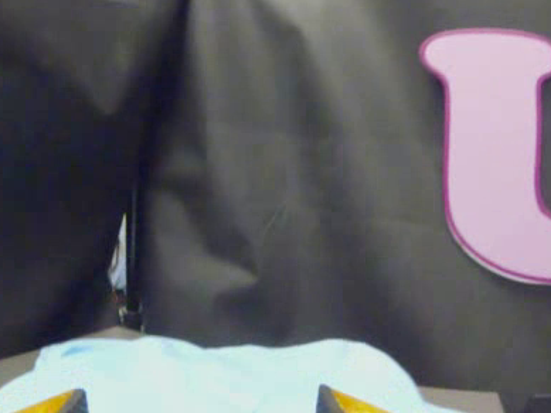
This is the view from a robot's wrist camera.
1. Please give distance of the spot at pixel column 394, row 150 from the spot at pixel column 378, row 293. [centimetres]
Around 17.1 cm, point to point.
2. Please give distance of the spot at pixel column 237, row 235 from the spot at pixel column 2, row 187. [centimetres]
Around 25.6 cm, point to point.
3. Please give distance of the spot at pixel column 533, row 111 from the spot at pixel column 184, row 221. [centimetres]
Around 39.7 cm, point to point.
